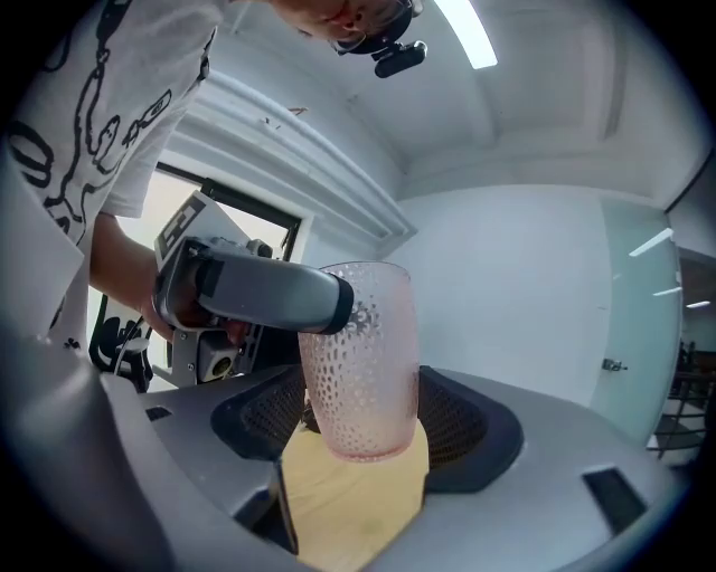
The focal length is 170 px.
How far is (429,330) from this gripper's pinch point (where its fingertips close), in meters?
1.65

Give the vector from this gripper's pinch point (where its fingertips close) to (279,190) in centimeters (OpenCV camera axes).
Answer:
(-66.3, -85.2, 113.5)

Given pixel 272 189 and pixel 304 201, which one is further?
pixel 304 201

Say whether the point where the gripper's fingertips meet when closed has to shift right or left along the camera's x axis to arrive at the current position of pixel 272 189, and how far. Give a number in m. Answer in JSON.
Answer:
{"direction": "left", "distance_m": 0.704}

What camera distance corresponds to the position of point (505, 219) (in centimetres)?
121.4

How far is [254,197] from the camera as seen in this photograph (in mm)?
1284

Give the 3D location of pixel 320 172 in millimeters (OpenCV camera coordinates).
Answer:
(-303, -895, 1183)

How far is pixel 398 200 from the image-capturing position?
2.15 metres

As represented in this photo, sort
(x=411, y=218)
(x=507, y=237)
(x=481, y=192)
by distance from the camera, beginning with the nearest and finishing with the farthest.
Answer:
1. (x=507, y=237)
2. (x=481, y=192)
3. (x=411, y=218)

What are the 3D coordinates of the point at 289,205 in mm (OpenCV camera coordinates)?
(-620, -718, 1368)

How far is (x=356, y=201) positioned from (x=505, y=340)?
5.854 ft

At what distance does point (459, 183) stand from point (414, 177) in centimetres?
69.5

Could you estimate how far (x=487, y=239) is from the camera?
131.5 centimetres

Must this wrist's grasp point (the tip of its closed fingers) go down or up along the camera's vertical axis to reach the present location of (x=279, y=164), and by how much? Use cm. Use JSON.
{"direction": "up", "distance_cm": 104.9}

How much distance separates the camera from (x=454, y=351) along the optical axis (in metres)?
1.34

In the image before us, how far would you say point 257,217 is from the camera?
1.39 m

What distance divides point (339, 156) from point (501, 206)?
1.52 meters

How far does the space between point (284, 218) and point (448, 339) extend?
75.99 inches

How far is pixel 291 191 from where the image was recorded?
1313 mm

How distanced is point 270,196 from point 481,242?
1926 millimetres

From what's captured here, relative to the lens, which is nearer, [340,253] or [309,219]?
[309,219]

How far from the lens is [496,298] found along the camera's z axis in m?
1.19

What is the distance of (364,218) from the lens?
5.984 feet

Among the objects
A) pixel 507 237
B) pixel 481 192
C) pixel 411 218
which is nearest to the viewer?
pixel 507 237

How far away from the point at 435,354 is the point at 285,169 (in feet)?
6.97

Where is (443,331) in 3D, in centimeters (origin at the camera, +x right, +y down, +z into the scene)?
(78.9, 42.9, 145.3)

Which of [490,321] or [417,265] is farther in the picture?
[417,265]
